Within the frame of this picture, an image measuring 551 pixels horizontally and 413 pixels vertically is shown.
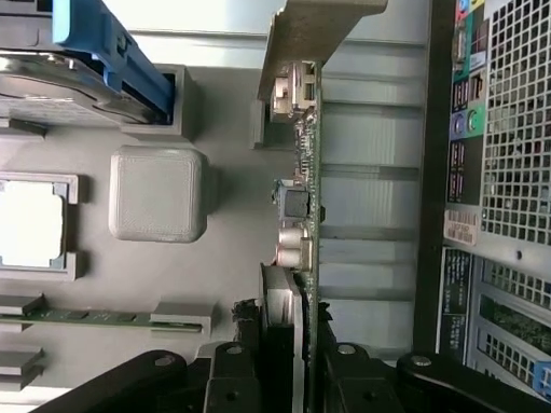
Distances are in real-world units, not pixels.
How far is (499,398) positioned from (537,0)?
17.2 centimetres

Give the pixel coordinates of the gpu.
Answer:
[307,174]

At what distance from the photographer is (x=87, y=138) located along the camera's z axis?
0.258 m

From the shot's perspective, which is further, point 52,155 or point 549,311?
point 52,155

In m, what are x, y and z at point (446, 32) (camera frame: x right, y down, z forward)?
(0.102, -0.103, 0.252)

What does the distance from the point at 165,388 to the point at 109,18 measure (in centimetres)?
10.3

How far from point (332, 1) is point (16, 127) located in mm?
203

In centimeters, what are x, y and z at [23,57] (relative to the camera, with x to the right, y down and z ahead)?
(-7.1, -4.2, 11.4)

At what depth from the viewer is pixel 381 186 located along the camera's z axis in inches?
10.78

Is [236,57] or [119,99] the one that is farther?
[236,57]

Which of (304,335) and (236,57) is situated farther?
(236,57)

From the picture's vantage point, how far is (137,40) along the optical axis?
26.3 cm

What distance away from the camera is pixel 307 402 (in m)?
0.122

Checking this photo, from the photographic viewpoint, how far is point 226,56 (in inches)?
10.43

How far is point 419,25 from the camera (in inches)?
10.53

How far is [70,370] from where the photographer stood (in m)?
0.266

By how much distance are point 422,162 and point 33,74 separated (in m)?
0.211

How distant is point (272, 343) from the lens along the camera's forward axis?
0.406 ft
